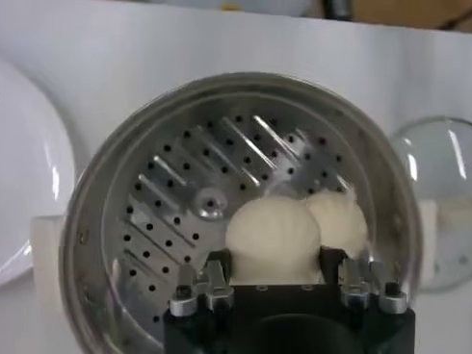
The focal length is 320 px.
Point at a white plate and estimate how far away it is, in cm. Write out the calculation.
Pixel: (13, 158)
Endpoints: (13, 67), (13, 278)
Span in pixels = 278 − 67 = 211 px
Actual span ≈ 26.7 cm
Depth = focal length × actual span / span in pixels = 320 × 26.7 / 211 = 40.5 cm
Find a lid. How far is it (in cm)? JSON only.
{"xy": [454, 159], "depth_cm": 52.1}
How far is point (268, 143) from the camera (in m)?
0.319
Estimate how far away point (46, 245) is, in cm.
24.7
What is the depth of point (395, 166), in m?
0.276
